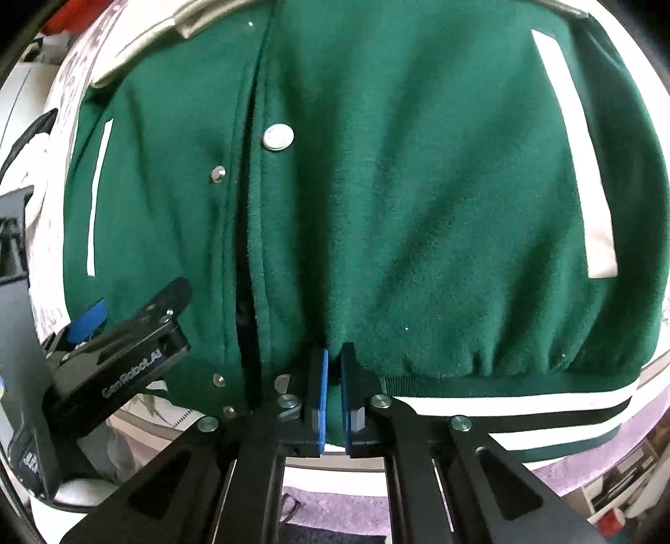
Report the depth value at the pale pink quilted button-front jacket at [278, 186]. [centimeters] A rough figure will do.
pale pink quilted button-front jacket not visible
